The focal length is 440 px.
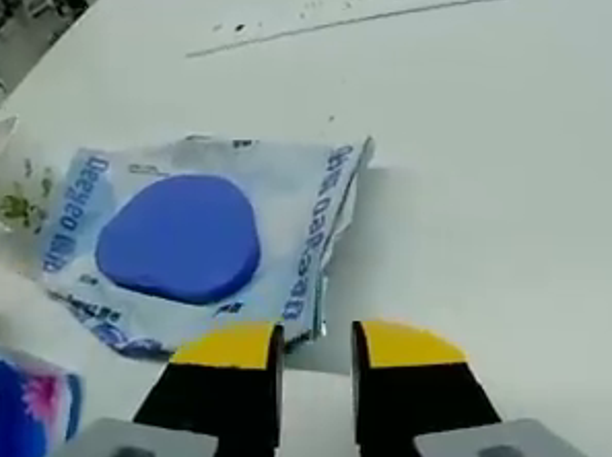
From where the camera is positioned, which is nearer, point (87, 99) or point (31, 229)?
point (31, 229)

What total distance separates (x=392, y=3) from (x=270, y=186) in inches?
7.28

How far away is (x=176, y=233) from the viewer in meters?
0.224

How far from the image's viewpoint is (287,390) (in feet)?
0.549

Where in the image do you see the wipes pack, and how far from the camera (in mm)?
(192, 233), 219 mm

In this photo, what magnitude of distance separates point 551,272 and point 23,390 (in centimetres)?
26.7

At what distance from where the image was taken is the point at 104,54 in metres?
0.488

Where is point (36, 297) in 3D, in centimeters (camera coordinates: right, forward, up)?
(-18.6, 26.2, -5.9)

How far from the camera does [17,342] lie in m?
0.243

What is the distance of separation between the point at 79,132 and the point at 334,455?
371mm

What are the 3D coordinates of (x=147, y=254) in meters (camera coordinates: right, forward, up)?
(-0.084, 0.224, -0.016)

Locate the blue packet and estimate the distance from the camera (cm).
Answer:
(9, 431), 18.1 cm

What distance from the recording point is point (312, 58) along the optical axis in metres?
0.289

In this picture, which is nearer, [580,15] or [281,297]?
[281,297]

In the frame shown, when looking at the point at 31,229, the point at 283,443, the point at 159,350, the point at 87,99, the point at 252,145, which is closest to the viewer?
the point at 283,443

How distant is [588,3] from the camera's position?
0.684 feet

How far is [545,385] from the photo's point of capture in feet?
0.421

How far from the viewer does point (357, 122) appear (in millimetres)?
235

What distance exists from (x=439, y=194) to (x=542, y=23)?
0.139 metres
